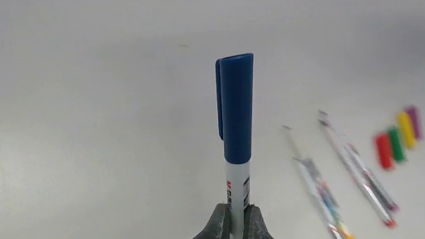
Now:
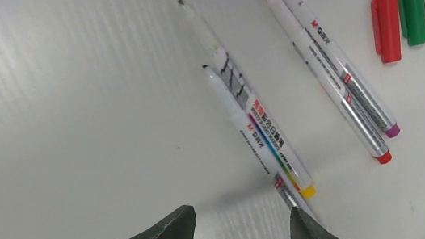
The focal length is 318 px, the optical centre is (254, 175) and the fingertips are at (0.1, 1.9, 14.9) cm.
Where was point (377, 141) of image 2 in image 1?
[385, 212]
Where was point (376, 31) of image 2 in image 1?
[379, 153]
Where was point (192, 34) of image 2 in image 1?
[291, 142]
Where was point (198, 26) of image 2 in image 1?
[295, 139]
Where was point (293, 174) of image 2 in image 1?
[342, 224]
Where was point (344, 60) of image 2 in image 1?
[364, 165]
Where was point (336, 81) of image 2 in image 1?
[362, 175]
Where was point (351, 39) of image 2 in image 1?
[366, 155]
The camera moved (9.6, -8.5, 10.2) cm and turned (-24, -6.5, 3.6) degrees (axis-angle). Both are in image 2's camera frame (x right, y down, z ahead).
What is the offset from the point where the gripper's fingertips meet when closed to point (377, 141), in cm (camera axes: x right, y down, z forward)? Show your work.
Same point in image 1: (385, 212)
Lens distortion: small
With the camera's turn undone = (385, 212) rotated by (24, 6.5, -3.6) degrees = (435, 63)
Disparity in y = 63 - 141 = -78 px
Pixels from centre = 63 - 175 = -112 px
Depth = (focal length · move down - pixels from centre · move ahead) / disparity = (318 · (-8.5) - (-112) · 10.2) / (-78) = (-2703 - (-1142.4)) / (-78) = -1560.6 / (-78) = 20.0 cm
Right of the camera = (x - centre x) · depth / focal length = (377 - 254) · 20.0 / 318 = 7.7 cm
Down from the camera = (y - centre y) · depth / focal length = (141 - 175) · 20.0 / 318 = -2.1 cm
Offset = (right, down, depth) - fingertips = (7.7, -2.1, 20.0) - (0.1, 1.9, 14.9) = (7.6, -4.0, 5.1) cm
Between the fingers? no
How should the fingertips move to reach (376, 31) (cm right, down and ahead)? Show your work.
Same point in image 1: (379, 153)
Lens distortion: small
With the camera's turn undone = (379, 153) rotated by (24, 6.5, -3.6) degrees = (438, -11)
Disparity in x = 438 - 376 = 62 px
Pixels from centre = 438 - 254 = 184 px
Depth = (focal length · move right - pixels from centre · move ahead) / disparity = (318 · 9.6 - 184 · 10.2) / 62 = (3052.8 - 1876.8) / 62 = 1176 / 62 = 19.0 cm
Right of the camera ≈ 7.4 cm
Down from the camera ≈ -8.7 cm
Offset = (right, down, depth) - fingertips = (7.4, -8.7, 19.0) - (0.1, 1.9, 14.9) = (7.3, -10.6, 4.1) cm
Between the fingers? no
